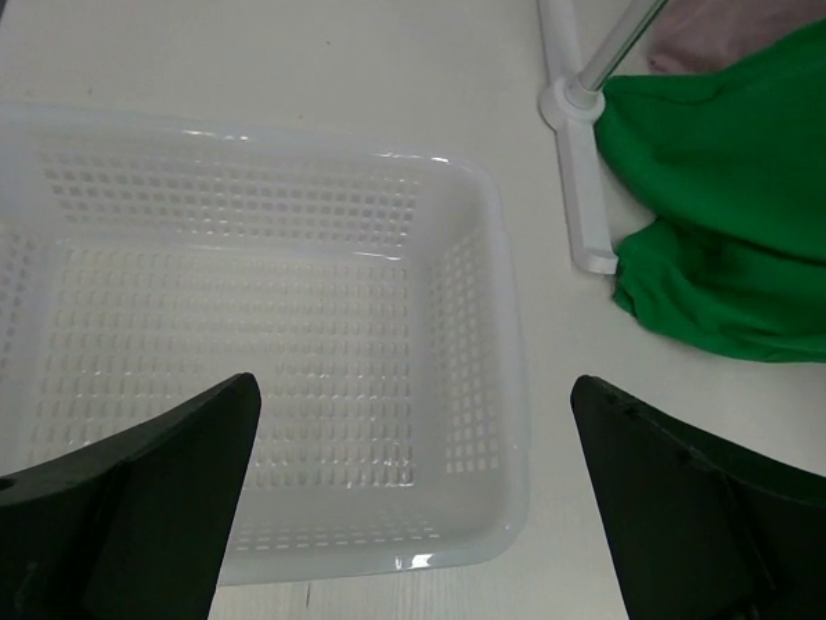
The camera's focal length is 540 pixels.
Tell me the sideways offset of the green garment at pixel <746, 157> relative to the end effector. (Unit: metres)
Right: 0.275 m
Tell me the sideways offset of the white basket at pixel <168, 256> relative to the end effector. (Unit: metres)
Left: 0.195 m
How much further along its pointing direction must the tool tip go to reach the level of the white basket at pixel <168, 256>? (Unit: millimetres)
215 mm
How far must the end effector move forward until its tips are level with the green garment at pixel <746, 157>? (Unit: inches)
12.7 in
